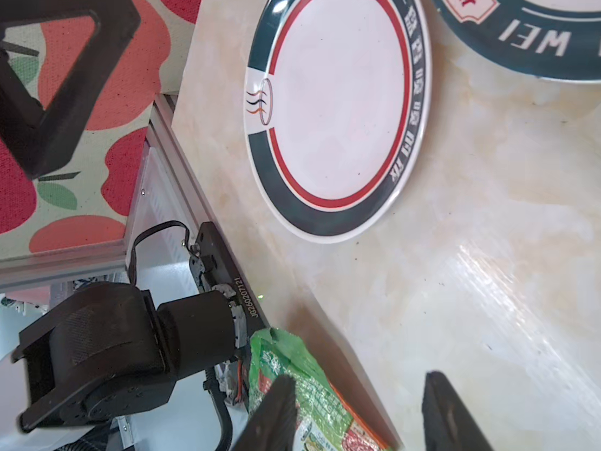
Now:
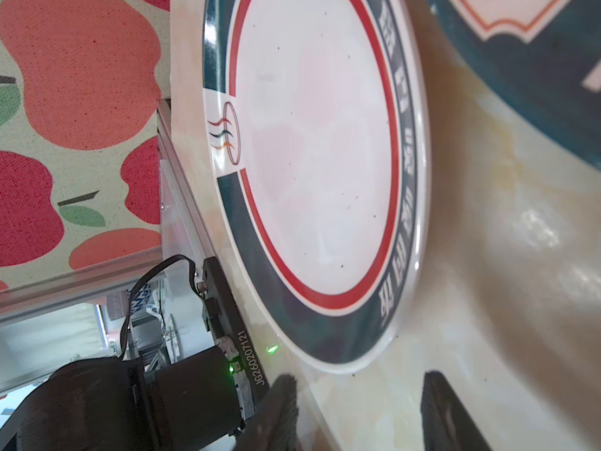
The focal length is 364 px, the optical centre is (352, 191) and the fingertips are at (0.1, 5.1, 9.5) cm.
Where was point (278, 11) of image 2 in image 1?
[325, 16]
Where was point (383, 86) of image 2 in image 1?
[402, 54]
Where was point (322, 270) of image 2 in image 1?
[339, 183]
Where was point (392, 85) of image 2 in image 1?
[409, 52]
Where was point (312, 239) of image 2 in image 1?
[332, 166]
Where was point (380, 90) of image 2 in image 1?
[399, 57]
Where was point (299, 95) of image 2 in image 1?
[333, 69]
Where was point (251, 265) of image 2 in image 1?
[273, 194]
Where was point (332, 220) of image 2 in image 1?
[353, 146]
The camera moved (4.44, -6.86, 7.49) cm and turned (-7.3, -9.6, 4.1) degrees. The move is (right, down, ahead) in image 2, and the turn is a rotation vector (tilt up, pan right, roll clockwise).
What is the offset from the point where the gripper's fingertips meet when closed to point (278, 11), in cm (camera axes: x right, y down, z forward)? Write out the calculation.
Match in image 1: (325, 16)
Lens distortion: small
Without the rotation = (325, 16) rotated by (7.3, 9.6, -4.1) degrees = (371, -45)
Disparity in x = 371 − 278 = 93 px
Pixels from centre = 371 − 352 = 19 px
Depth = (focal length × move right − pixels from centre × move ahead) / disparity = (364 × 4.44 − 19 × 7.49) / 93 = (1616.16 − 142.31) / 93 = 1473.85 / 93 = 15.8 cm
Right of the camera ≈ -3.3 cm
Down from the camera ≈ -7.3 cm
Offset = (right, down, depth) − fingertips = (-3.3, -7.3, 15.8) − (0.1, 5.1, 9.5) = (-3.4, -12.4, 6.3) cm
Between the fingers? no
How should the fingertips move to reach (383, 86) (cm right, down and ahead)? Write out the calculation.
Match in image 1: (402, 54)
Lens distortion: small, but non-square pixels can throw off triangulation
Depth by eye ≈ 10.9 cm
Right of the camera ≈ 0.9 cm
Down from the camera ≈ -2.9 cm
Offset = (right, down, depth) − fingertips = (0.9, -2.9, 10.9) − (0.1, 5.1, 9.5) = (0.8, -8.0, 1.4) cm
Between the fingers? no
